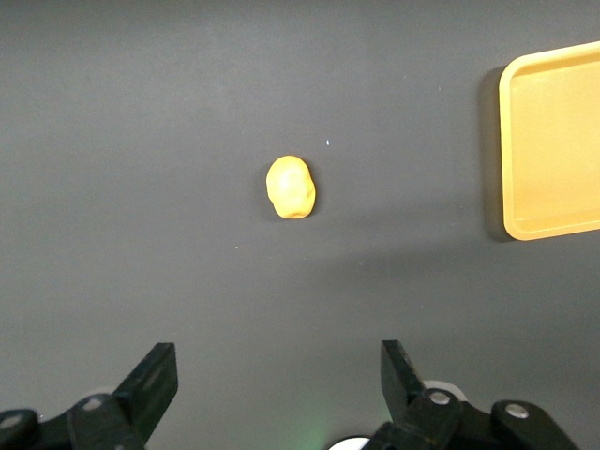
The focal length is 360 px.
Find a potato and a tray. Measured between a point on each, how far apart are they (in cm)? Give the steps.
Potato: pixel (292, 187), depth ≈ 51.0 cm
Tray: pixel (552, 141), depth ≈ 53.3 cm
Gap in the image plane ≈ 39.2 cm
Depth gap = 53.3 - 51.0 = 2.3 cm
Total distance = √(gap in the image plane² + depth gap²) = √(39.2² + 2.3²) = 39.3 cm
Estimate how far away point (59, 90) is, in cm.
53.1
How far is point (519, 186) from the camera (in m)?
0.551
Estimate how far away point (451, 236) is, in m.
0.577
